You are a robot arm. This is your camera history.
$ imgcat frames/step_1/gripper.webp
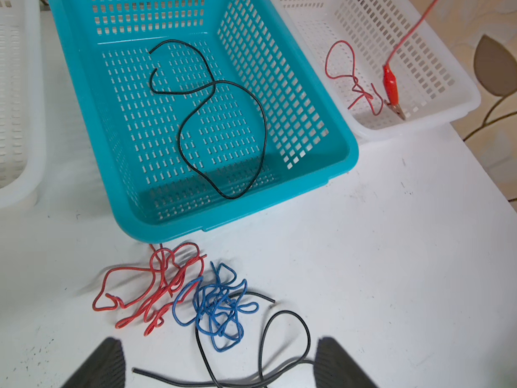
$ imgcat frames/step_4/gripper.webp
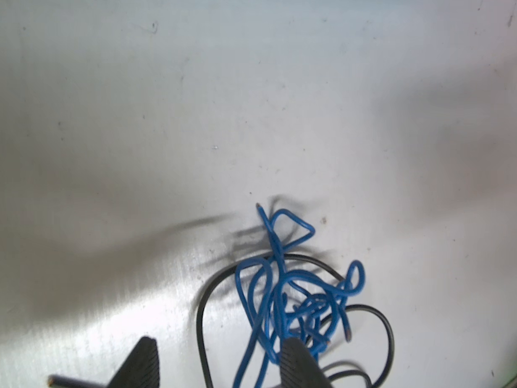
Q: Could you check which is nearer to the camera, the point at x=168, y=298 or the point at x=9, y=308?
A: Should be the point at x=9, y=308.
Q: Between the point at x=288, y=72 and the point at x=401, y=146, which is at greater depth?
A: The farther one is the point at x=401, y=146.
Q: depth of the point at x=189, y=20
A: Depth: 12.0cm.
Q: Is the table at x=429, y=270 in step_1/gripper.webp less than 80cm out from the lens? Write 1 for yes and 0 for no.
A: 1
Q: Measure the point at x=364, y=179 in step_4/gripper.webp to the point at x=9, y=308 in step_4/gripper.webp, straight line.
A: roughly 19.1cm
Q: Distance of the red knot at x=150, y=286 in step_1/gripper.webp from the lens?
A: Roughly 26.2cm.
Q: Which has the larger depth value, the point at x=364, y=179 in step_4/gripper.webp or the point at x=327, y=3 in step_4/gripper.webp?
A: The point at x=364, y=179 in step_4/gripper.webp is more distant.
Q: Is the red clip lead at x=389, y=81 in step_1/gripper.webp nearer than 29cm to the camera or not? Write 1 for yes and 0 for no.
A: 0
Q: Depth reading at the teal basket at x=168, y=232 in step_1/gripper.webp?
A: It's roughly 21.3cm from the lens.
